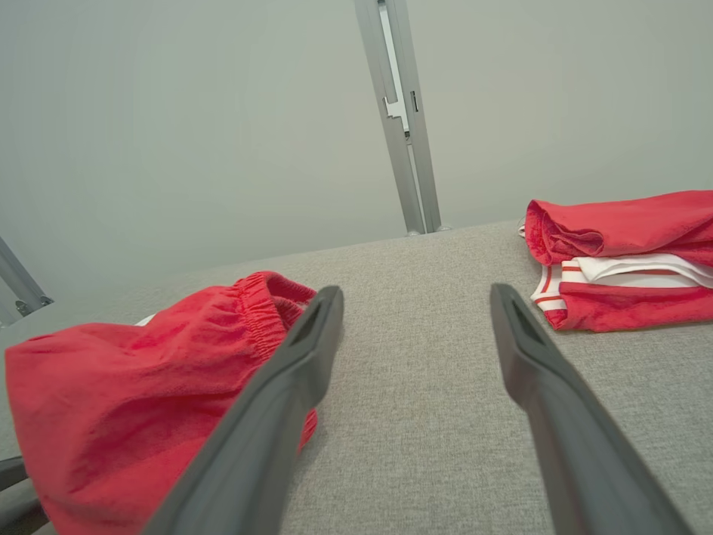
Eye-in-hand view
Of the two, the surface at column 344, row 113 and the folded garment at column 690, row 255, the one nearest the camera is the folded garment at column 690, row 255.
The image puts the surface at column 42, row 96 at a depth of 0.76 m.
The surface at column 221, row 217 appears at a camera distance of 0.83 m.
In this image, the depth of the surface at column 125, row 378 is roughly 0.18 m.
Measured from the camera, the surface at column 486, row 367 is 0.24 m away.
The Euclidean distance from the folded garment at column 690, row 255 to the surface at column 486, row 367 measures 0.16 m.
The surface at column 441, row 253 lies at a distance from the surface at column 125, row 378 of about 0.30 m.
